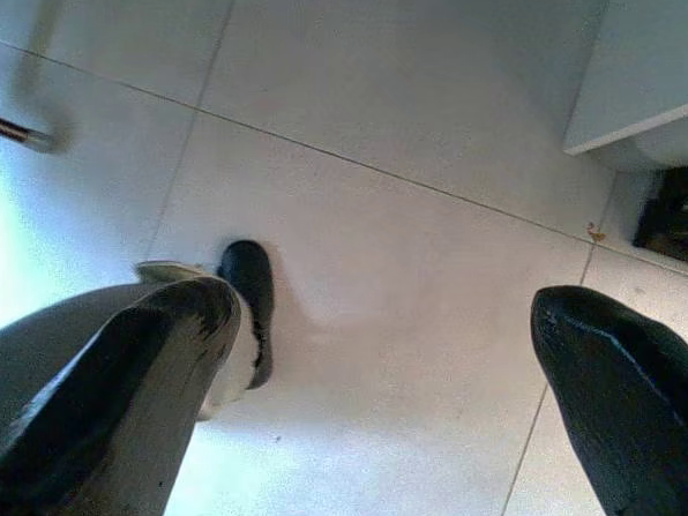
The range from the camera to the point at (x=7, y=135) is 22.6 inches.
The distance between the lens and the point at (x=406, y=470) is 26.2 inches.
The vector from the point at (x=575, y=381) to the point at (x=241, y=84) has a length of 24.3 inches.
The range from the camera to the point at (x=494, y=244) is 25.3 inches.
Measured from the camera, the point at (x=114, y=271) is 25.0 inches away.
